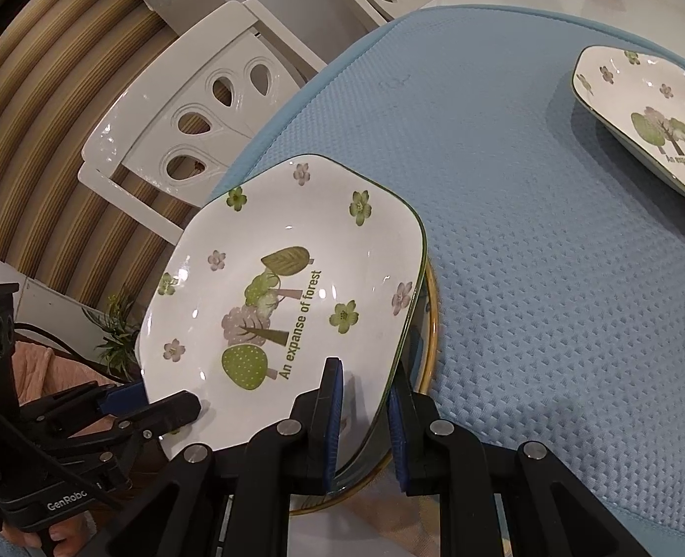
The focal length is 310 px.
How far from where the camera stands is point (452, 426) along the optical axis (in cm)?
7.3

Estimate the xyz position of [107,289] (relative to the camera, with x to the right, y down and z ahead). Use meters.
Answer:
(-1.168, 0.040, 1.186)

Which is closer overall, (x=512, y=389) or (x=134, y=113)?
(x=512, y=389)

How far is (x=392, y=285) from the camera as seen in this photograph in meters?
0.13

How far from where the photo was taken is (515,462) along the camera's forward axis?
2.35 inches

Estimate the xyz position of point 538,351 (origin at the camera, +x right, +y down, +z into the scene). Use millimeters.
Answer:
(89, 33, 115)

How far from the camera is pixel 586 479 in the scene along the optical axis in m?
0.08

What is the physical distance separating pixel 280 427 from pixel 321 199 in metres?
0.13

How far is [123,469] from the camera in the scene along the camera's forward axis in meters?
0.09

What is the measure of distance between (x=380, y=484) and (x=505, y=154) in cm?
20.3

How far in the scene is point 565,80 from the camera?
162mm

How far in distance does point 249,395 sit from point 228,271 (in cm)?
8.4

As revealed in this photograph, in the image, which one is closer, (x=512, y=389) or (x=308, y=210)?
(x=512, y=389)

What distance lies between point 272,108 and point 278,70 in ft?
0.22

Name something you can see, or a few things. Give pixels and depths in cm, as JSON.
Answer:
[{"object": "blue mat", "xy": [528, 217], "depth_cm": 14.2}, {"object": "gold-rimmed plate", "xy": [431, 337], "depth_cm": 11.9}]

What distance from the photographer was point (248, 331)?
0.570 feet

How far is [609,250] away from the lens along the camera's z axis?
0.369 feet

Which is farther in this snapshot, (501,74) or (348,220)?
(501,74)
